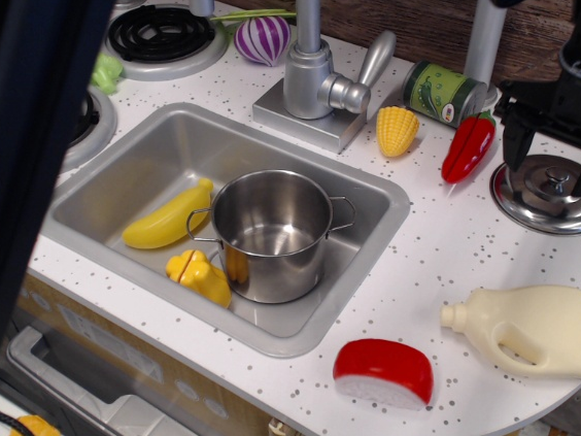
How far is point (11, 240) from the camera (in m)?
0.17
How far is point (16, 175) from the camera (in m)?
0.16
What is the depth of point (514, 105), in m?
0.44
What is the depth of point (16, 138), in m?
0.15
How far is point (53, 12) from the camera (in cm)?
13.9
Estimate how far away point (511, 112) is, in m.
0.44
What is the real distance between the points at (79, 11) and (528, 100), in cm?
35.1
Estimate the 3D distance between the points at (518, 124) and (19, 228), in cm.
35.8
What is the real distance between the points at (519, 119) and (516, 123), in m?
0.003
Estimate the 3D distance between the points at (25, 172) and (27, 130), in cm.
1.2
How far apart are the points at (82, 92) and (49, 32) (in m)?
0.02
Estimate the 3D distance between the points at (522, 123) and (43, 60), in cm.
36.4
